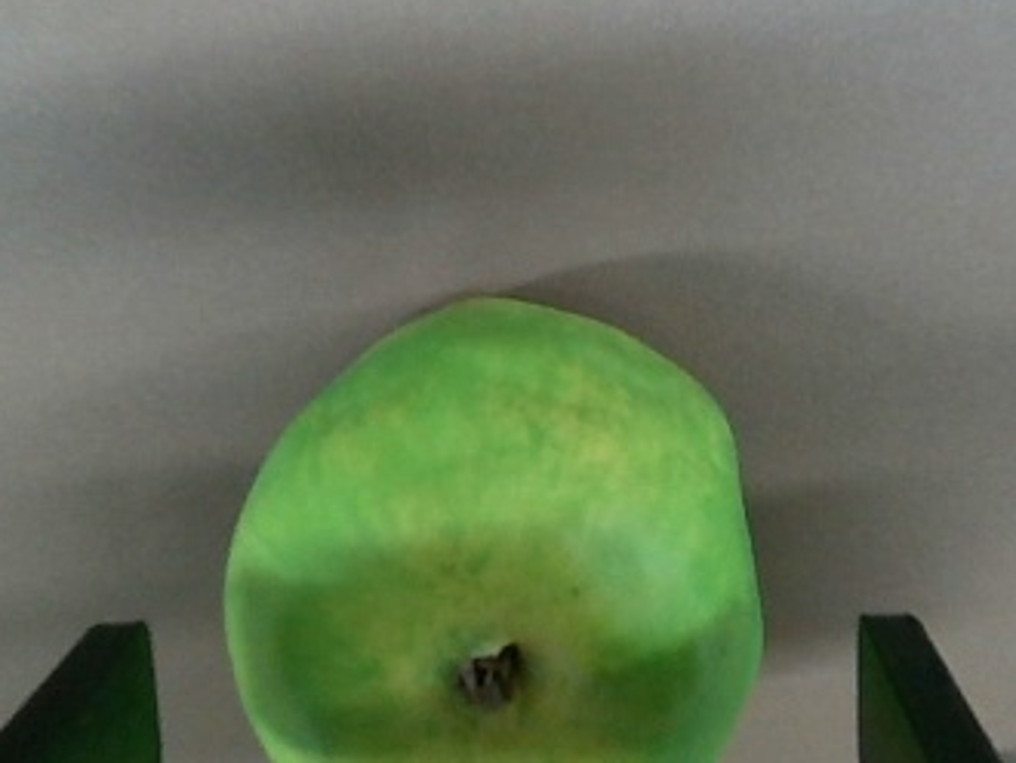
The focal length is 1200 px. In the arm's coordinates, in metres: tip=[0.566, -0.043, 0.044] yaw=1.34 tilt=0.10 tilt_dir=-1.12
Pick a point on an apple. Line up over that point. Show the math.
Apple: pixel (491, 696)
Spot straight below the gripper: (507, 641)
Error right in the picture ≈ 0.000 m
Error up in the picture ≈ 0.001 m
Picture right, in the arm's axes = (cos(yaw), sin(yaw)) = (cos(1.34), sin(1.34)) = (0.229, 0.973)
Picture up, in the arm's axes = (-sin(yaw), cos(yaw)) = (-0.973, 0.229)
Move = error right · picture right + error up · picture up = 0.000 · (0.229, 0.973) + 0.001 · (-0.973, 0.229) = (-0.001, 0.000) m
Target = tip + move = (0.566, -0.043) + (-0.001, 0.000) = (0.565, -0.043) m
Length of the move = √((-0.001)² + 0.000²) = 0.001 m
Lined up before moving (within 0.02 m)? 0.001 < 0.02, so yes
